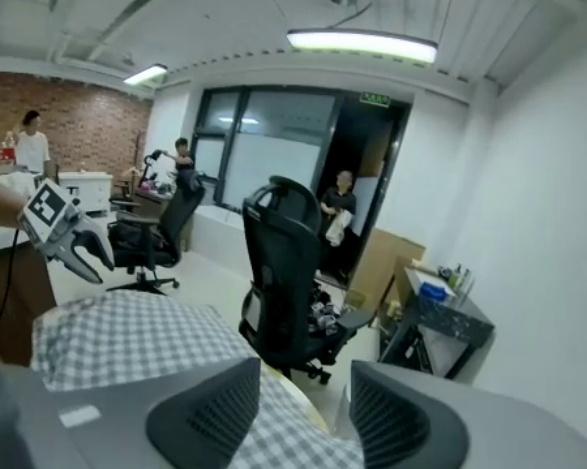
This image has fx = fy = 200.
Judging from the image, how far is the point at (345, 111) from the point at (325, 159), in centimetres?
Approximately 74.5 cm.
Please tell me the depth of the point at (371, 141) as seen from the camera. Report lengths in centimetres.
Maybe 274.8 cm.
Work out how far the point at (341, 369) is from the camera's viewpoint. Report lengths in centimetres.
The point at (341, 369) sits about 122.6 cm away.
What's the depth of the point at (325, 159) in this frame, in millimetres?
Somewhere near 2566 mm.
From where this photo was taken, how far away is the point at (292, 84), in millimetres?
About 2544 mm from the camera.
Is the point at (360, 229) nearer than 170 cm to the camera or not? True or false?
False
